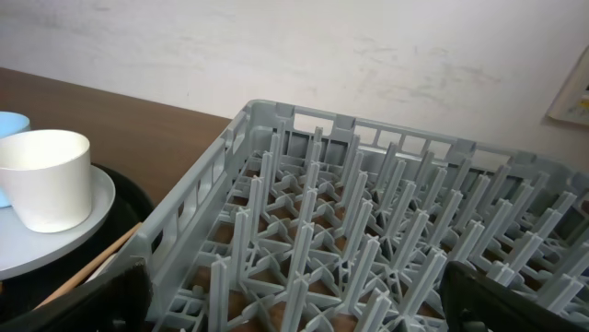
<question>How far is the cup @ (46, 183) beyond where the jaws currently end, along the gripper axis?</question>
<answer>0.152 metres.</answer>
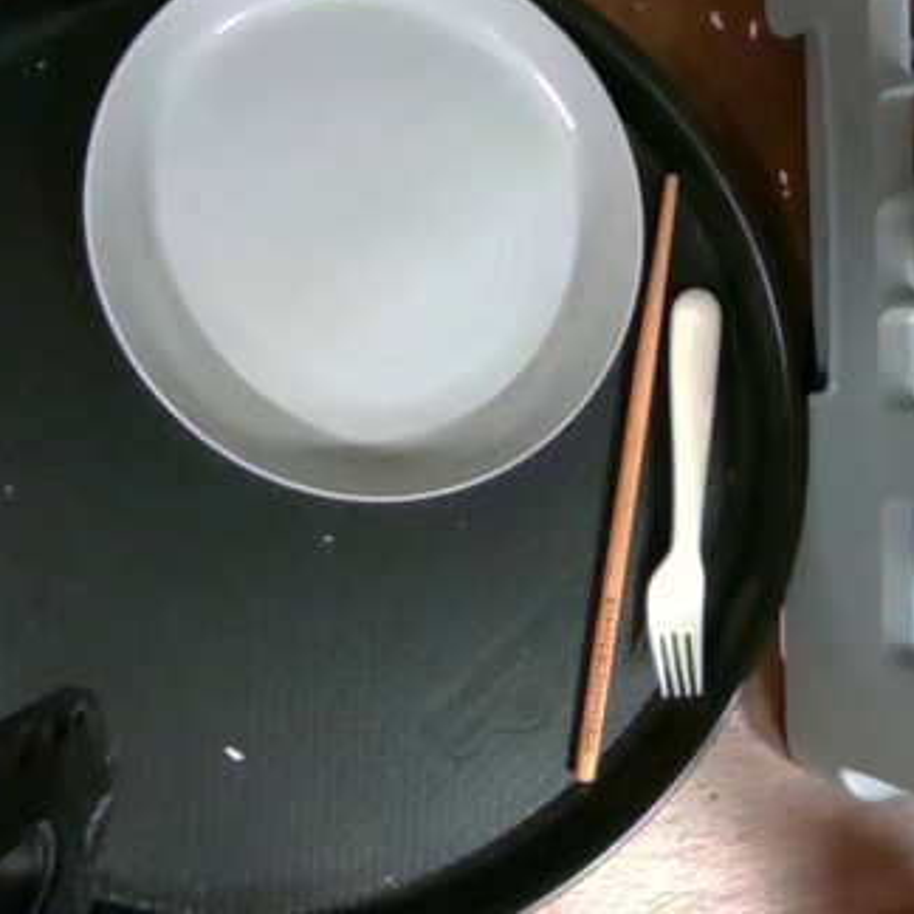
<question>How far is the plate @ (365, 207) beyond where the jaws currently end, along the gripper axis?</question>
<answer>0.247 metres.</answer>
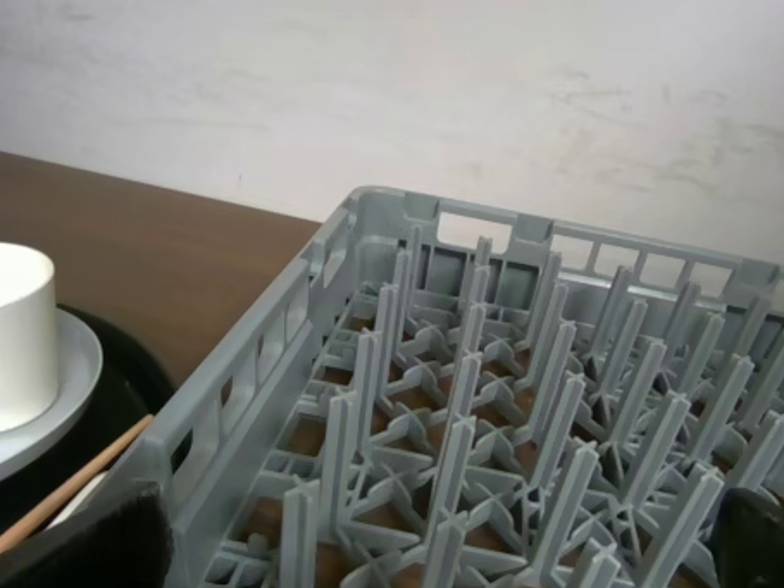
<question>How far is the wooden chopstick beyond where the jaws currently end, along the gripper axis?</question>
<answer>0.126 metres.</answer>
